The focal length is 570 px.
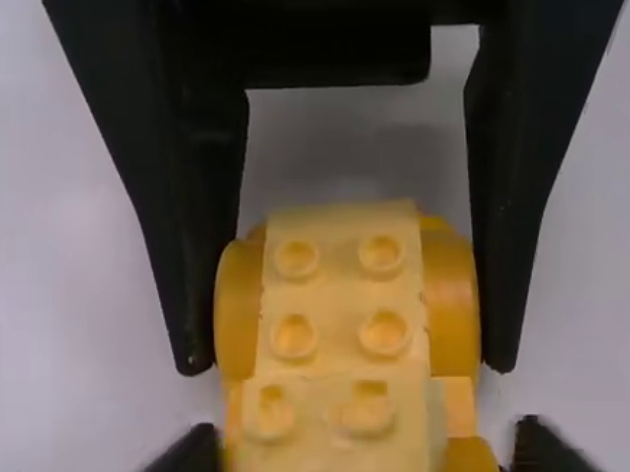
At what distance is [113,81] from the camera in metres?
0.100

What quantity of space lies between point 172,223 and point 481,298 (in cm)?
6.2

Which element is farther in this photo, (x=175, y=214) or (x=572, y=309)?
(x=572, y=309)

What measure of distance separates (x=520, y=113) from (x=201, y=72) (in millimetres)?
64

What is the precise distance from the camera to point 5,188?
183mm

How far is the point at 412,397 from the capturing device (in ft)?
0.302

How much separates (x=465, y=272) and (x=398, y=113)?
3.39 inches

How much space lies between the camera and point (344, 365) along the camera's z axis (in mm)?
100

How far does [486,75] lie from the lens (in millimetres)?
117

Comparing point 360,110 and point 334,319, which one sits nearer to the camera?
point 334,319

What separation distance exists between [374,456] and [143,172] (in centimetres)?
6.4

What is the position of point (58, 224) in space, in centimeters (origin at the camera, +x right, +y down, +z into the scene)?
(-7.6, -0.3, 17.4)

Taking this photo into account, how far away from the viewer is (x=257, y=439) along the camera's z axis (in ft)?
0.301

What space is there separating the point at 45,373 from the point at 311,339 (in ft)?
0.278

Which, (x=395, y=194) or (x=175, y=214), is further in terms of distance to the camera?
(x=395, y=194)

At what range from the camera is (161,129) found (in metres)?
0.103

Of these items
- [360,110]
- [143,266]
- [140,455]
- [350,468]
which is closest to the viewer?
[350,468]

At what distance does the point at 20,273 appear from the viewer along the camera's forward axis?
0.167 metres

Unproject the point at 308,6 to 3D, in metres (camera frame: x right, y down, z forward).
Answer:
(-0.001, -0.047, 0.117)

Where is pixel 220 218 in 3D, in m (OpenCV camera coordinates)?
(-0.021, -0.004, 0.127)

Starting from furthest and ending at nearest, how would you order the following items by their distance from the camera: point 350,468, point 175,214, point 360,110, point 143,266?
point 360,110
point 143,266
point 175,214
point 350,468

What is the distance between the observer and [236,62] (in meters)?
0.137

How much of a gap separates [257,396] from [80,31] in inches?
2.67
